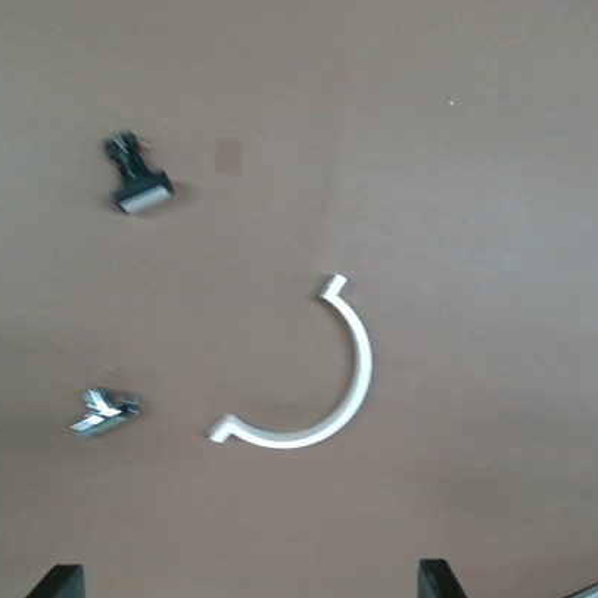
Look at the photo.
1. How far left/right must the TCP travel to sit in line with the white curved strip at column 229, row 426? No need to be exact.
5cm left
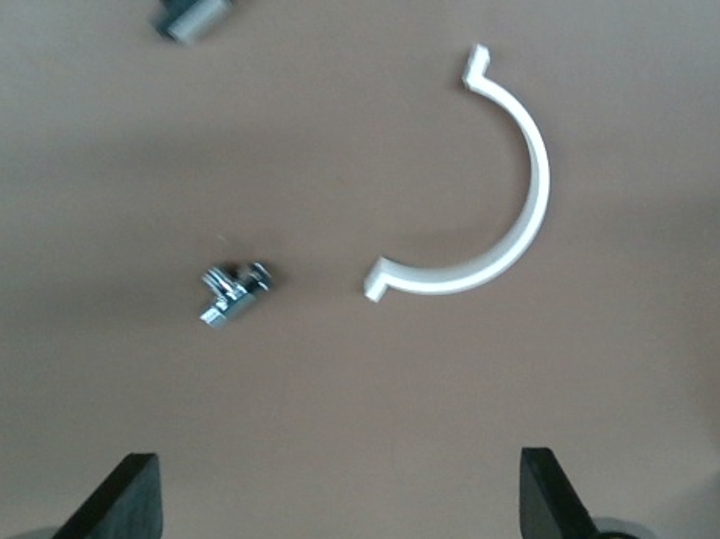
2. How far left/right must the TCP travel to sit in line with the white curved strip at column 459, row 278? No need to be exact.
7cm right
